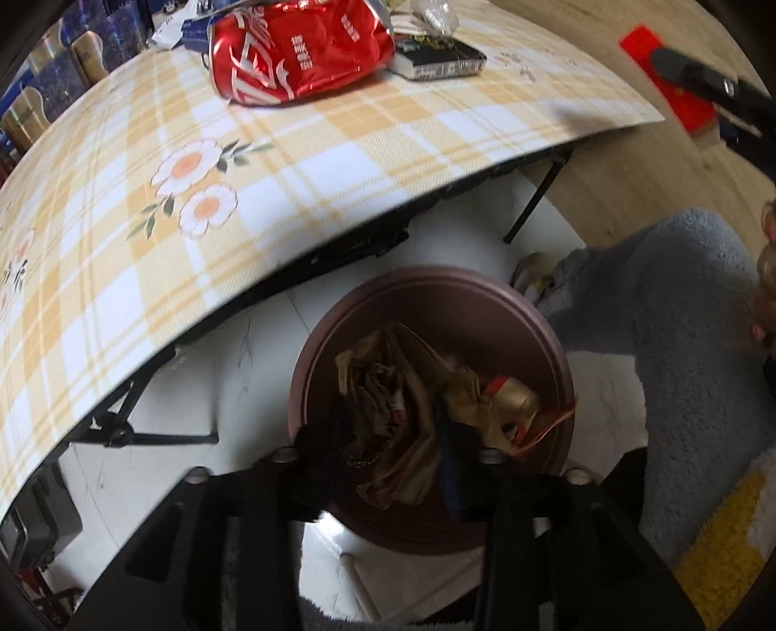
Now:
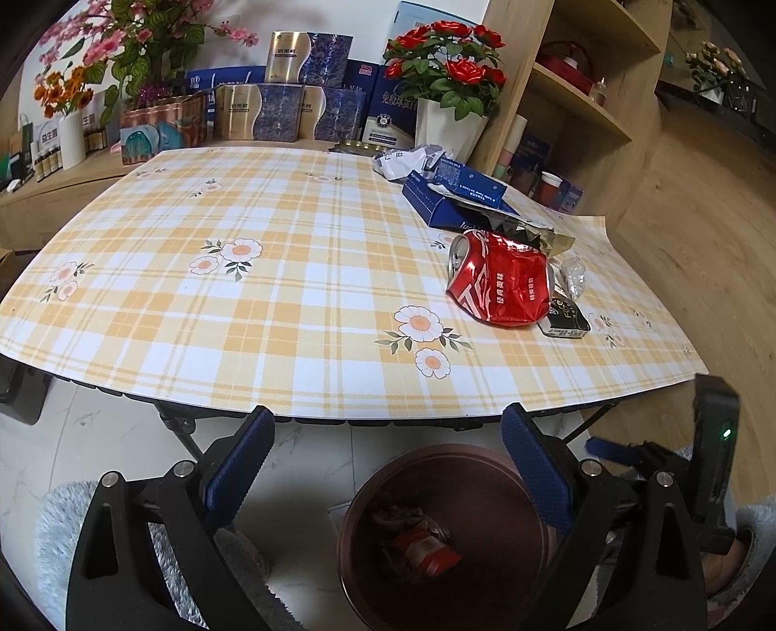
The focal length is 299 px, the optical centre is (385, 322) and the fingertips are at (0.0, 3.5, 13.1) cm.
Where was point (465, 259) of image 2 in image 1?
[213, 46]
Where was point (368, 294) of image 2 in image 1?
[122, 181]
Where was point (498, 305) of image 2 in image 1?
[305, 72]
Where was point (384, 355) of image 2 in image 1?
[138, 248]
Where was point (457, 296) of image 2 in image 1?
[232, 96]
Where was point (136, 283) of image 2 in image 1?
out of view
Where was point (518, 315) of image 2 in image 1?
[343, 68]
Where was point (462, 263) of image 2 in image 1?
[212, 53]
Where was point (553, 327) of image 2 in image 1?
[418, 65]
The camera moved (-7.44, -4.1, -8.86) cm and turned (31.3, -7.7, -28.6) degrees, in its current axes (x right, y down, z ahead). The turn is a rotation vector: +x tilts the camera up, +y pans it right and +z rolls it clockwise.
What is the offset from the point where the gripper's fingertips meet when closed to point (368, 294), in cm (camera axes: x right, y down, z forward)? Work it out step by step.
In image 1: (122, 181)
Lens distortion: too large to triangulate
Depth: about 24.5 cm
Right of the camera = (x - centre x) * depth / focal length = (368 - 385) * 24.5 / 299 = -1.4 cm
Down from the camera = (y - centre y) * depth / focal length = (294 - 322) * 24.5 / 299 = -2.3 cm
Offset = (right, down, depth) - fingertips = (-1.4, -2.3, 24.5) - (0.0, 3.5, 13.1) = (-1.4, -5.8, 11.4) cm
Between the fingers? no
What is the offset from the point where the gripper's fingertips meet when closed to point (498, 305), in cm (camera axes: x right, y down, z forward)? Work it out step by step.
In image 1: (305, 72)
Lens distortion: large, but it mostly cancels out here
Without the rotation = (305, 72) rotated by (-31.3, 7.7, 28.6) degrees = (423, 276)
Disparity in x = 423 - 498 = -75 px
Pixels from centre = 423 - 385 = 38 px
Depth = (focal length * move right - pixels from centre * move ahead) / disparity = (299 * (-7.44) - 38 * (-8.86)) / (-75) = (-2224.56 - (-336.68)) / (-75) = -1887.88 / (-75) = 25.2 cm
Right of the camera: about 9.9 cm
Down from the camera: about -1.5 cm
Offset = (right, down, depth) - fingertips = (9.9, -1.5, 25.2) - (0.0, 3.5, 13.1) = (9.9, -5.0, 12.1) cm
Between the fingers? no
